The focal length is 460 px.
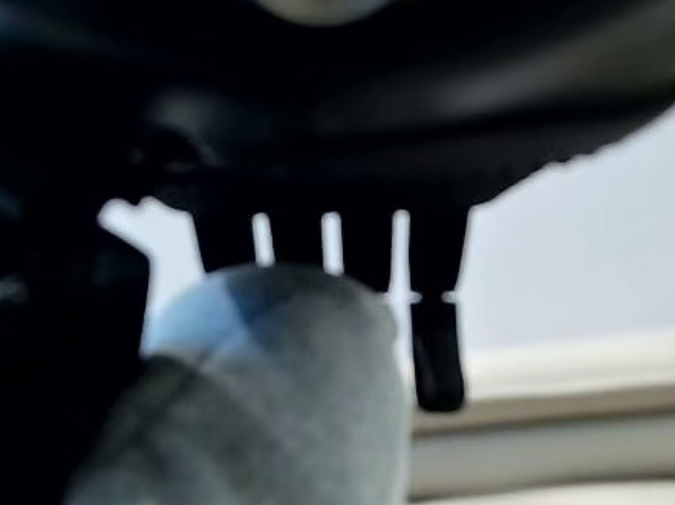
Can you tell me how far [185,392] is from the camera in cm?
7.2

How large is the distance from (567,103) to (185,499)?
2.81 inches

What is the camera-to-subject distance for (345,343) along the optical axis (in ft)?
0.29

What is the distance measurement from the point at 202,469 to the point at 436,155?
0.181 ft

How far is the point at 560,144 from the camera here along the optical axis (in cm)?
6.2

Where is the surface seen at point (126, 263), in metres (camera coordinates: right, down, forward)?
(-0.028, 0.002, 0.064)

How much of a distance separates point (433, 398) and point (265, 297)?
0.05 m

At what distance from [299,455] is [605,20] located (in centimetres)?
7.0

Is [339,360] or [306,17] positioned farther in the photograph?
[339,360]

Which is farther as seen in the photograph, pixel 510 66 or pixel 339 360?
pixel 339 360

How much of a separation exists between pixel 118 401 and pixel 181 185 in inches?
1.32

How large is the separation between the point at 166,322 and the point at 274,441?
0.03 meters

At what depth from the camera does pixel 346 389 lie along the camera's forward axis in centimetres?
8.4

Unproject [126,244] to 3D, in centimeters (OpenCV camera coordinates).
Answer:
(-2.9, -0.1, 6.4)

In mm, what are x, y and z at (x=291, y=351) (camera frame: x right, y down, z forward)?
(-8, 18, 83)

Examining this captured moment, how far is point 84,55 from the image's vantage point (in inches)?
1.88

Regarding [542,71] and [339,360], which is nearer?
[542,71]

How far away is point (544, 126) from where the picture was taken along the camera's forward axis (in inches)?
2.32

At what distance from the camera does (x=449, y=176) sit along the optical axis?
0.224 ft

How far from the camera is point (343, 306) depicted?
3.75 inches

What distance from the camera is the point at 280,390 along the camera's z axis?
0.08 m
